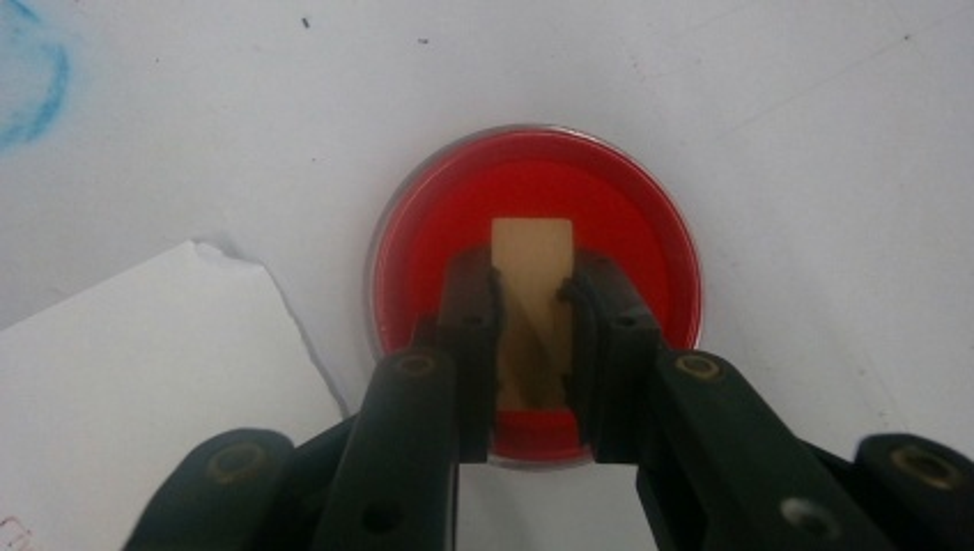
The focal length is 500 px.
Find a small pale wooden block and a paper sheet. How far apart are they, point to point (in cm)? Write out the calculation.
Small pale wooden block: at (531, 246), depth ≈ 9.3 cm
Paper sheet: at (159, 361), depth ≈ 11.7 cm
Offset across the image ≈ 8.9 cm
Depth offset = 11.7 − 9.3 = 2.4 cm
Straight-line distance = √(offset across the image² + depth offset²) = √(8.9² + 2.4²) = 9.2 cm
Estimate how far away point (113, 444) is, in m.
0.114
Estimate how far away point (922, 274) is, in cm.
14.1
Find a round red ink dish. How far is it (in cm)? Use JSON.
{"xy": [518, 171], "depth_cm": 11.9}
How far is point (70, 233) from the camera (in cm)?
11.9
